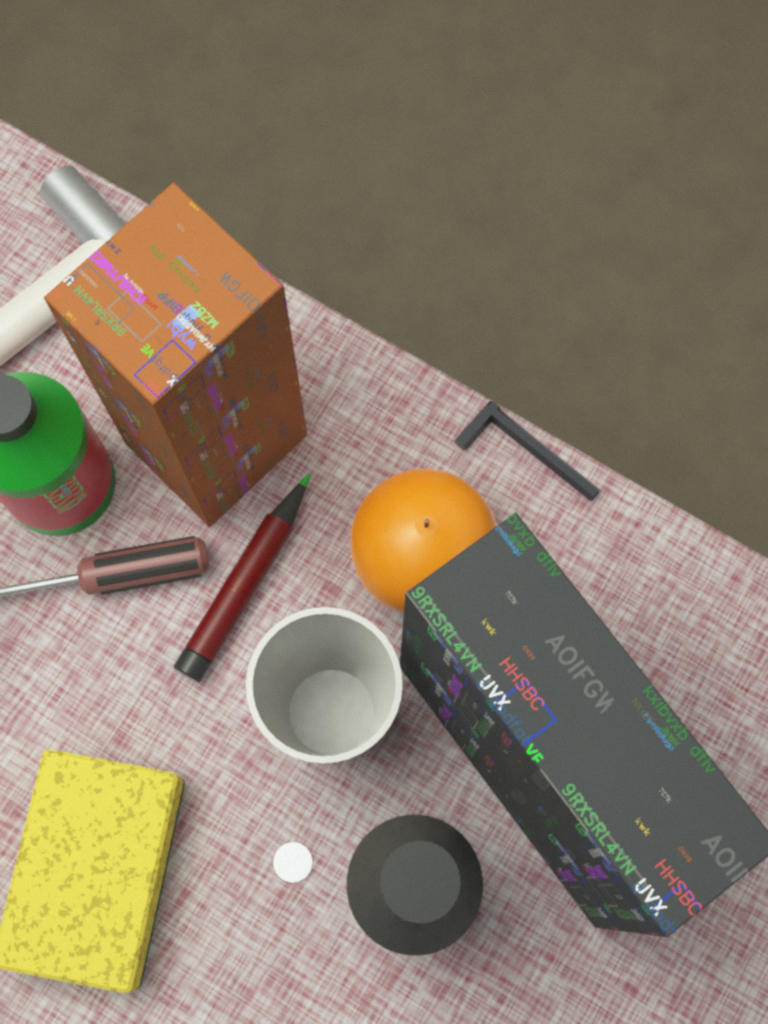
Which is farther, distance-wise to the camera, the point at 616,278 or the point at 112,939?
the point at 616,278

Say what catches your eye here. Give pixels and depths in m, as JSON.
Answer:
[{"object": "marker", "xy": [240, 586], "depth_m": 0.792}, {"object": "bottle", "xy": [414, 885], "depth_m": 0.545}]

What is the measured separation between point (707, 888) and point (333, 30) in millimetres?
1345

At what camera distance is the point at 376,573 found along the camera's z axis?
75.2cm

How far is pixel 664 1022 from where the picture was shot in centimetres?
75.1

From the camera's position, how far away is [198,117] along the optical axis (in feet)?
5.473

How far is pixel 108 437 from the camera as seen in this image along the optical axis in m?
0.832

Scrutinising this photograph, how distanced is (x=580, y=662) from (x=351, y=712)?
22.1cm

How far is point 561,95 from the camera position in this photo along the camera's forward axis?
1677 millimetres

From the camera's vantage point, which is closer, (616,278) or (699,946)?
(699,946)

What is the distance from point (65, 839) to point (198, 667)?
11.2 centimetres

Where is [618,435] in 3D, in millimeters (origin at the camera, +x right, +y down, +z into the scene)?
(254, -83, 1571)

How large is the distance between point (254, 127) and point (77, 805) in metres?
1.093

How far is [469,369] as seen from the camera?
5.216 feet

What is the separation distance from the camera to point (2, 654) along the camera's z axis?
80.0cm

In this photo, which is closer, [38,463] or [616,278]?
[38,463]

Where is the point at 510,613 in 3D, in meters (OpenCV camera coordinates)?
(0.052, 0.042, 0.600)

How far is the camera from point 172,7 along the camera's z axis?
5.595ft
